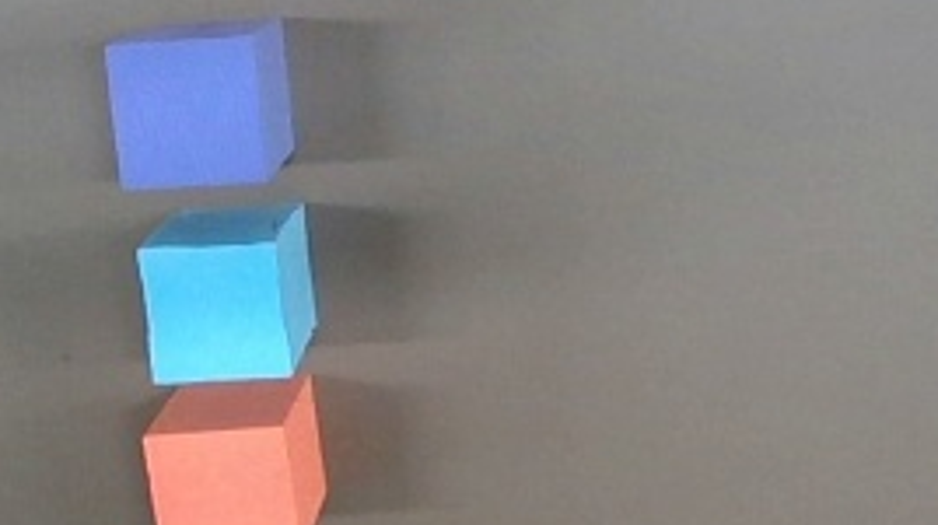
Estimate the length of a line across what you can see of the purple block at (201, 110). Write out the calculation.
Physical span ≈ 6.4 cm
Edges: (193, 29), (209, 185)
Span in the image = √((209 − 193)² + (185 − 29)²) = 157 px
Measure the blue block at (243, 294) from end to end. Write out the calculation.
Physical span ≈ 7.5 cm
Edges: (140, 303), (314, 289)
Span in the image = √((314 − 140)² + (303 − 289)²) = 175 px
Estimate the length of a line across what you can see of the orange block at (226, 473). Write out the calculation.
Physical span ≈ 7.6 cm
Edges: (148, 481), (322, 464)
Span in the image = √((322 − 148)² + (481 − 464)²) = 175 px
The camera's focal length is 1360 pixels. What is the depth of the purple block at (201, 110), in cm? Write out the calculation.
Depth = focal length × physical span / span in the image = 1360 × 6.4 / 157 = 55.4 cm
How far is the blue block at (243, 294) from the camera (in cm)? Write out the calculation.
Depth = focal length × physical span / span in the image = 1360 × 7.5 / 175 = 58.3 cm
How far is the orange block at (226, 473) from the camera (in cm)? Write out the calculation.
Depth = focal length × physical span / span in the image = 1360 × 7.6 / 175 = 59.1 cm
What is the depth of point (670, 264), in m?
0.61
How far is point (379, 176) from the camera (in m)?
0.61
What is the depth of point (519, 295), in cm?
61.6
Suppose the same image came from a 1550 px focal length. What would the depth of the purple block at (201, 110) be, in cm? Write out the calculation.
Depth = focal length × physical span / span in the image = 1550 × 6.4 / 157 = 63.2 cm
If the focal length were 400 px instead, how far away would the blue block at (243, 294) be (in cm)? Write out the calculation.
Depth = focal length × physical span / span in the image = 400 × 7.5 / 175 = 17.1 cm
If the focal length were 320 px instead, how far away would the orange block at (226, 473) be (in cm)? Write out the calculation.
Depth = focal length × physical span / span in the image = 320 × 7.6 / 175 = 13.9 cm
